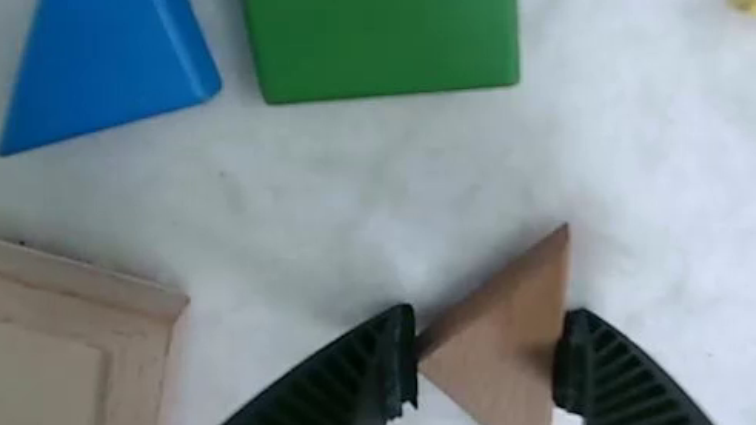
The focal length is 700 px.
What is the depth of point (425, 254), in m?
0.119
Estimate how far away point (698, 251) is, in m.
0.116
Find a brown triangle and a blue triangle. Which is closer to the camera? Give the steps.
Brown triangle: pixel (487, 350), depth ≈ 11.7 cm
Blue triangle: pixel (117, 54), depth ≈ 9.5 cm
Depths: 9.5 < 11.7
Answer: blue triangle
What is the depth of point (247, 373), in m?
0.132
